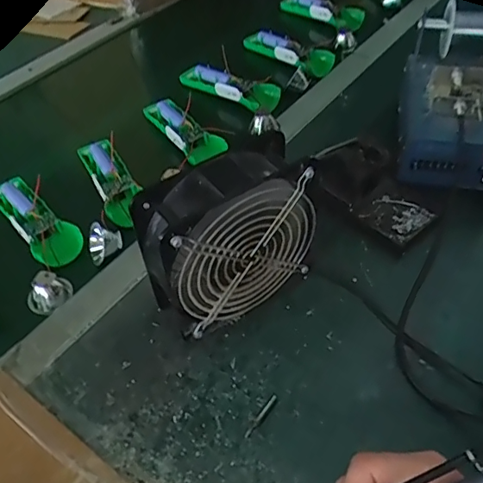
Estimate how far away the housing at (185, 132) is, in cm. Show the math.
Opposite edges: (158, 101), (213, 157)
Actual size ~ 9.3 cm
Size in the image = sqrt((213 - 158)**2 + (157 - 101)**2) = 78 px
Focal length ~ 520 px
Distance from the camera = focal length * actual size / size in the image = 520 * 9.3 / 78 = 62.0 cm
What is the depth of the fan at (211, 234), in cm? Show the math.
Opposite edges: (142, 256), (314, 170)
Actual size ~ 16.4 cm
Size in the image = sqrt((314 - 142)**2 + (256 - 170)**2) = 192 px
Distance from the camera = focal length * actual size / size in the image = 520 * 16.4 / 192 = 44.4 cm
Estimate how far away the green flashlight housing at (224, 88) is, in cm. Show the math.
Opposite edges: (179, 75), (278, 101)
Actual size ~ 12.8 cm
Size in the image = sqrt((278 - 179)**2 + (101 - 75)**2) = 102 px
Distance from the camera = focal length * actual size / size in the image = 520 * 12.8 / 102 = 65.3 cm
